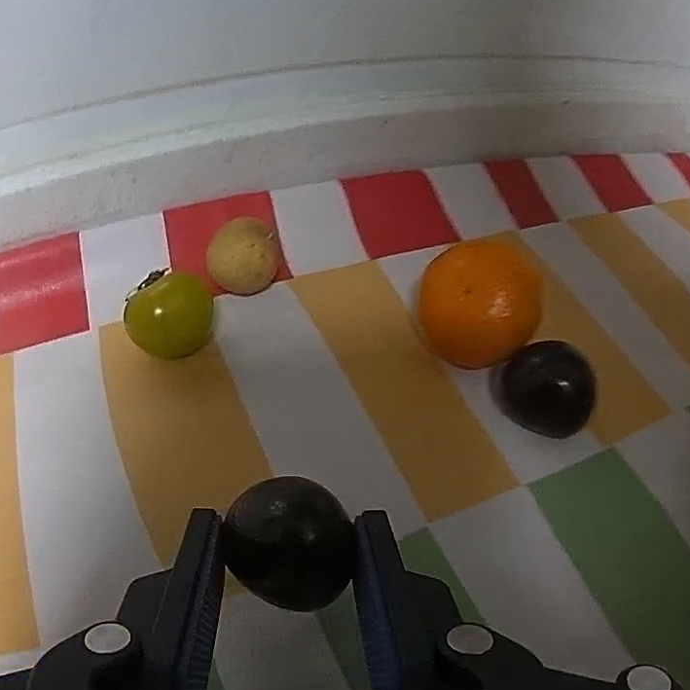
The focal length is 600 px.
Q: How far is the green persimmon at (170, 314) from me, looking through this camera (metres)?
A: 0.183 m
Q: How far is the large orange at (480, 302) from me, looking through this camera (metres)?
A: 0.172 m
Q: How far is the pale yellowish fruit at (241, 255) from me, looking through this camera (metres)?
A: 0.204 m
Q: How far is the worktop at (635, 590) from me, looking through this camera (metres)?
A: 0.136 m
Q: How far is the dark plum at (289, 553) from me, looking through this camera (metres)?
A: 0.107 m
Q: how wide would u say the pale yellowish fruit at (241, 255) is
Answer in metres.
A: 0.028 m
